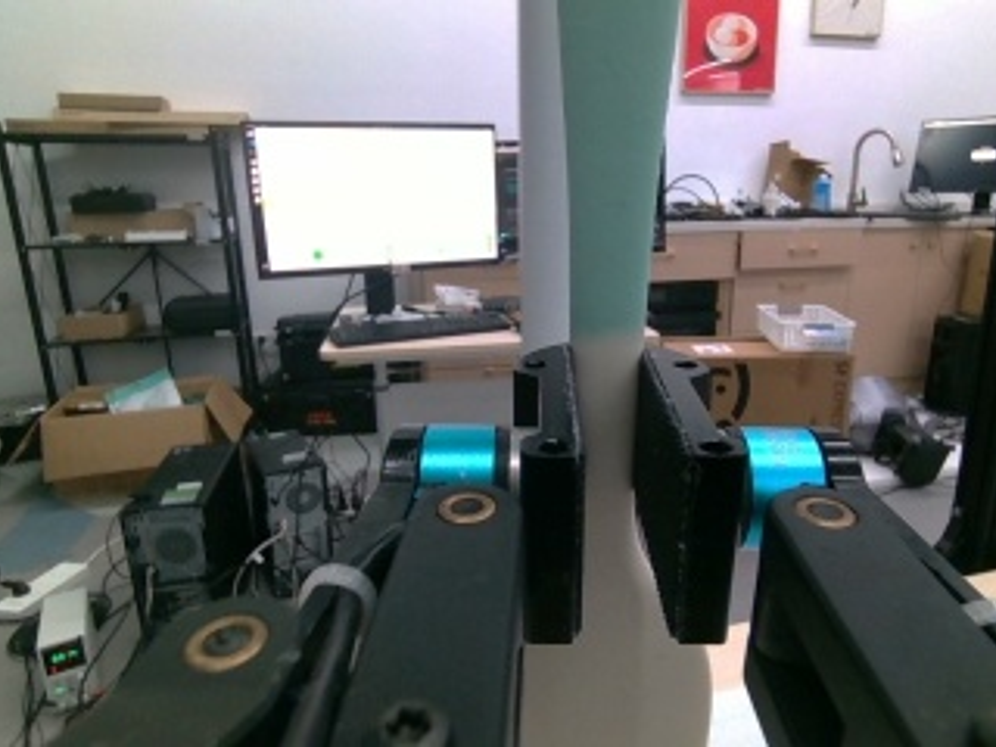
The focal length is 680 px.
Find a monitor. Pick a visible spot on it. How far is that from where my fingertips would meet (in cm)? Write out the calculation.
Where the fingertips would meet: pixel (596, 417), depth ≈ 11.4 cm
Monitor: pixel (371, 194), depth ≈ 167.6 cm
Ahead = object depth − fingertip depth = 167.6 − 11.4 = 156.2 cm
Right of the fingertips ≈ -42.4 cm
Down from the fingertips ≈ -45.1 cm
Total distance = √(ahead² + right² + down²) = √(156.2² + (-42.4)² + (-45.1)²) = 168.0 cm
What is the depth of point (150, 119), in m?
2.583
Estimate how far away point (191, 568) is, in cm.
147.0
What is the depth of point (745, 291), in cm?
285.2
